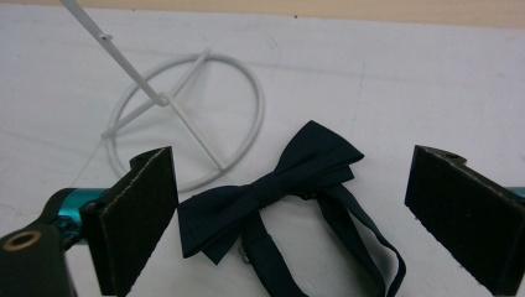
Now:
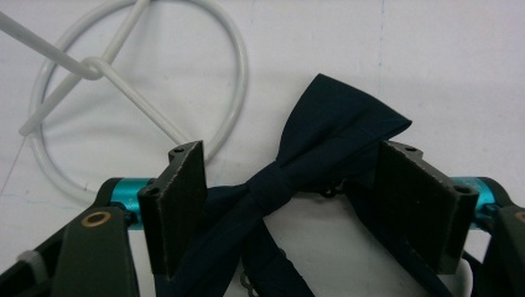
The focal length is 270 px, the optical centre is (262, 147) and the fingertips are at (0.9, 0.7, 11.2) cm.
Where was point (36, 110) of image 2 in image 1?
[114, 123]
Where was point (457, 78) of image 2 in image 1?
[405, 134]
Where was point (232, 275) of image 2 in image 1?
[231, 245]
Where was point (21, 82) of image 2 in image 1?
[106, 104]
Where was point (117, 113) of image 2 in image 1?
[170, 131]
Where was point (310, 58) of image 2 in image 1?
[307, 110]
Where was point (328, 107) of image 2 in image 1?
[313, 141]
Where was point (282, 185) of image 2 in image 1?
[275, 187]
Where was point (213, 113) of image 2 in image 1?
[236, 138]
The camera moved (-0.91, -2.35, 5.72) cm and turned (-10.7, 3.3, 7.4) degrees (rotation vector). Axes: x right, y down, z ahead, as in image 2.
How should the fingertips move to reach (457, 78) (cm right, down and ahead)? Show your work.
Same point in image 1: (405, 134)
Lens distortion: small
With the camera's turn undone = (405, 134) rotated by (10.7, -3.3, -7.4) degrees = (384, 66)
Disparity in x = 384 - 457 = -73 px
Pixels from centre = 384 - 262 = 122 px
Depth = (focal length * move right - pixels from centre * move ahead) / disparity = (270 * (-0.91) - 122 * 5.72) / (-73) = (-245.7 - 697.84) / (-73) = -943.54 / (-73) = 12.9 cm
Right of the camera = (x - centre x) * depth / focal length = (457 - 262) * 12.9 / 270 = 9.3 cm
Down from the camera = (y - centre y) * depth / focal length = (78 - 147) * 12.9 / 270 = -3.3 cm
Offset = (right, down, depth) - fingertips = (9.3, -3.3, 12.9) - (0.9, 0.7, 11.2) = (8.4, -4.0, 1.7) cm
Would closing now pinch that exact spot? no
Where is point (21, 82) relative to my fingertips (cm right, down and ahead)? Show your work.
Same point in image 1: (106, 104)
Lens distortion: small
With the camera's turn undone = (106, 104) rotated by (10.7, -3.3, -7.4) degrees = (69, 71)
Disparity in x = 69 - 21 = 48 px
Pixels from centre = 69 - 262 = -193 px
Depth = (focal length * move right - pixels from centre * move ahead) / disparity = (270 * (-0.91) - (-193) * 5.72) / 48 = (-245.7 - (-1103.96)) / 48 = 858.26 / 48 = 17.9 cm
Right of the camera ≈ -16.1 cm
Down from the camera ≈ -4.4 cm
Offset = (right, down, depth) - fingertips = (-16.1, -4.4, 17.9) - (0.9, 0.7, 11.2) = (-17.0, -5.1, 6.7) cm
Would closing now pinch that exact spot? no
